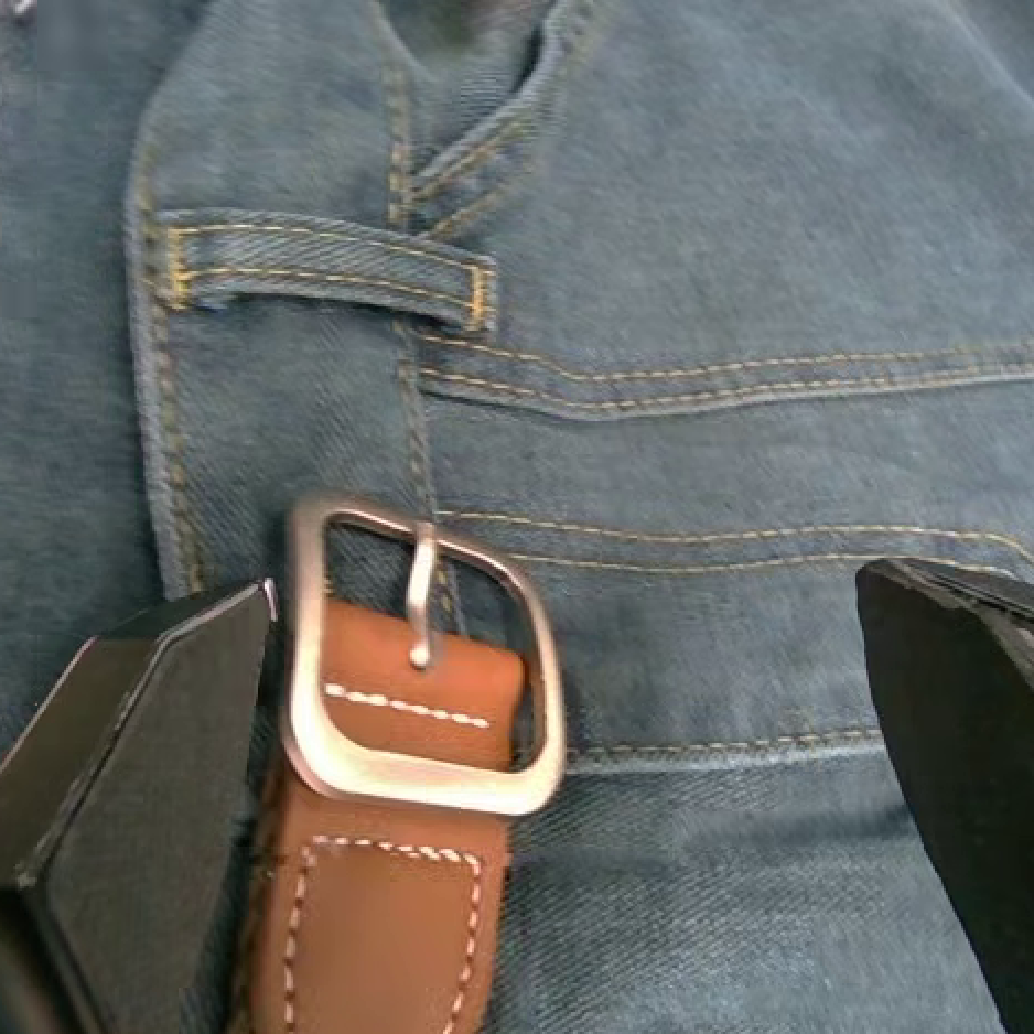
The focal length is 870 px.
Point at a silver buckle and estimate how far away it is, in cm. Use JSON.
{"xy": [334, 761], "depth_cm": 9.7}
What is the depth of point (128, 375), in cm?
11.3
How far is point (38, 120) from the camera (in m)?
0.12
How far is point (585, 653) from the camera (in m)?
0.13
